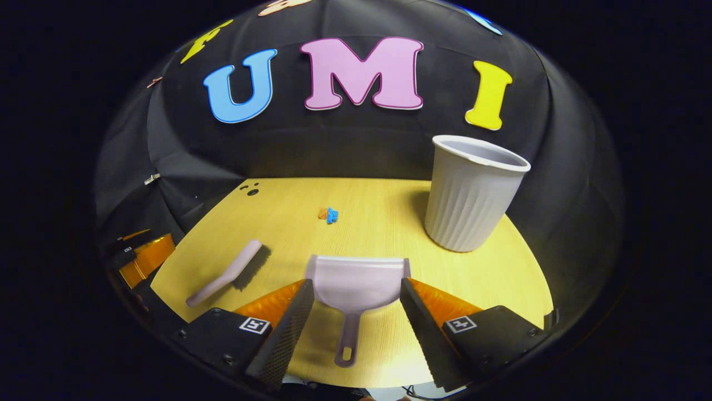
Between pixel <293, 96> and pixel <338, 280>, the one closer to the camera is pixel <338, 280>.
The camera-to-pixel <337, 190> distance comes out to 25.6 in.
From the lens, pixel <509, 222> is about 17.1 in away.
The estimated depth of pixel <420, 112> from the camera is 20.3 in.
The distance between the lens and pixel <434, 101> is 18.8 in.
